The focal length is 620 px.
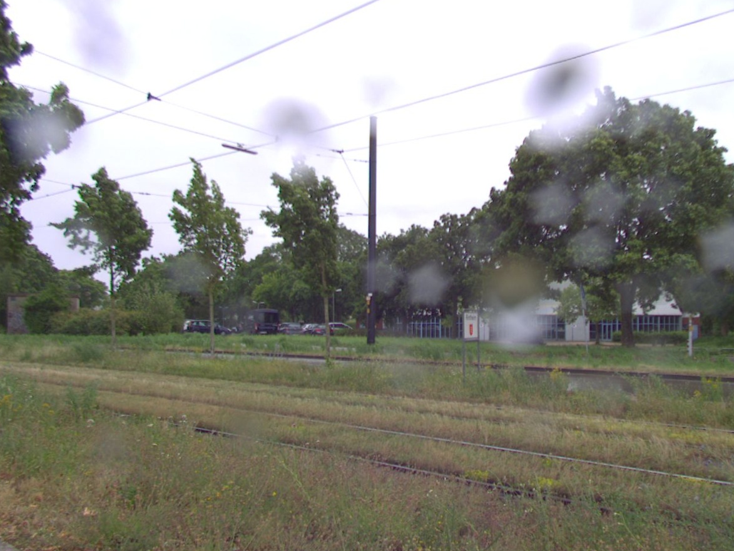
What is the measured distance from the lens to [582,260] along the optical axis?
26801mm

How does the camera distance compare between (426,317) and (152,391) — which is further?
(426,317)

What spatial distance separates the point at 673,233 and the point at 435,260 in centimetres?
1969

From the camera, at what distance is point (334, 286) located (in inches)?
705

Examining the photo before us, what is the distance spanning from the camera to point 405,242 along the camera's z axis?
174 ft

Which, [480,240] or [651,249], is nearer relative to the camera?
[651,249]

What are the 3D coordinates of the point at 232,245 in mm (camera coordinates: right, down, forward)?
(-4447, -941, 21224)

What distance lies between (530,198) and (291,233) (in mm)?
16183

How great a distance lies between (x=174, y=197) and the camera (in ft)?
69.6

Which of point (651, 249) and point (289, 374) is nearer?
point (289, 374)

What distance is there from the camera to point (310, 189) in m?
18.0

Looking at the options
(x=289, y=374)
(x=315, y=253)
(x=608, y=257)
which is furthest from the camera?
(x=608, y=257)

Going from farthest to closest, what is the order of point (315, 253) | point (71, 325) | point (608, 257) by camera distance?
point (71, 325) → point (608, 257) → point (315, 253)

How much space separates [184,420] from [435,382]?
552 cm

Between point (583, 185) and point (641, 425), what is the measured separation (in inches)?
865

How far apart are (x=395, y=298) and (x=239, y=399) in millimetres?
41448

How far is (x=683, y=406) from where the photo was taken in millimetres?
9416

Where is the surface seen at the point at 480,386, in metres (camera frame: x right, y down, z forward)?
(2.36, 2.24, 12.72)

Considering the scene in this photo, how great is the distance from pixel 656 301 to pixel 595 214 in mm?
11457

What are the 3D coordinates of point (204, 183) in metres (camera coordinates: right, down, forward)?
(-5.40, -2.96, 21.43)

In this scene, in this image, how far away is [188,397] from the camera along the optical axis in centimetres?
1236

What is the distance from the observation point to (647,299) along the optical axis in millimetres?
35125

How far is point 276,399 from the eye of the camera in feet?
37.7
